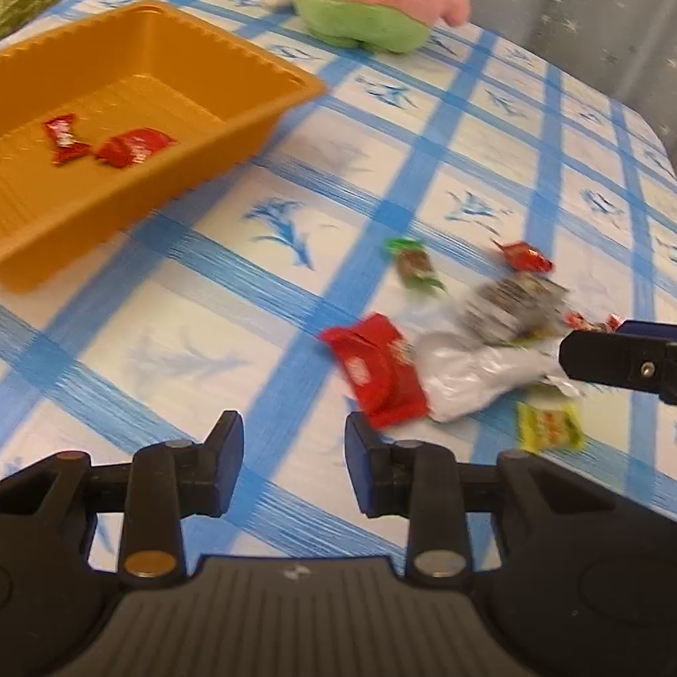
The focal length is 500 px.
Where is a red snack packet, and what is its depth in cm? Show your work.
Position in the image: (373, 353)
Edges: (354, 325), (411, 419)
Apparent size = √((411 - 354)² + (419 - 325)²) = 110 px
True size ≈ 5.9 cm
Depth = focal length × true size / apparent size = 500 × 5.9 / 110 = 26.8 cm
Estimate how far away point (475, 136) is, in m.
0.445
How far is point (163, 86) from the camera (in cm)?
40.5
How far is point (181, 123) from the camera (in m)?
0.377
